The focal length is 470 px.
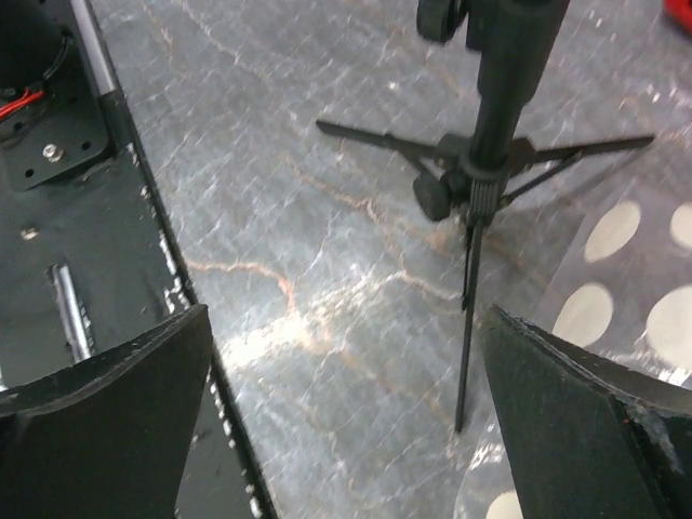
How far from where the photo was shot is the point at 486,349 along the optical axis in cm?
14.2

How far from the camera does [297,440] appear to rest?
236mm

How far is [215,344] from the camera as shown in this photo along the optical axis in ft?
0.844

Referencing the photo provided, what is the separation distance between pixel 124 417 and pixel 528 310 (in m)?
0.201

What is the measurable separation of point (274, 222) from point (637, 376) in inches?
8.49

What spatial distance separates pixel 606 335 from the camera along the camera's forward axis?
17.0 centimetres

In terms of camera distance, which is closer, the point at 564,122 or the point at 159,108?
the point at 564,122

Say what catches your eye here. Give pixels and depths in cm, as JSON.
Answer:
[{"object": "small black tripod", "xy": [483, 162], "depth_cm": 18.6}]

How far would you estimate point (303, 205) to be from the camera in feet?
0.904

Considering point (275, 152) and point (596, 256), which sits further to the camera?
point (275, 152)

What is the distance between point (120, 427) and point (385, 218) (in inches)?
7.70

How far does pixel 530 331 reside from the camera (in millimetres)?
114

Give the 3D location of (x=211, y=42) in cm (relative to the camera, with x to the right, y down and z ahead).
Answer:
(-9.3, -15.0, 32.4)

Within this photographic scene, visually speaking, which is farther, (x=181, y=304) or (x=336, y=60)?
(x=336, y=60)

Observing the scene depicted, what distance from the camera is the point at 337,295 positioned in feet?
0.840

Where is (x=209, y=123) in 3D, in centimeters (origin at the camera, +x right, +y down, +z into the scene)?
(-8.8, -8.8, 30.3)

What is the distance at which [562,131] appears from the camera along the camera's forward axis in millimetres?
266

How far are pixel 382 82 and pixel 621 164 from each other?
0.147m
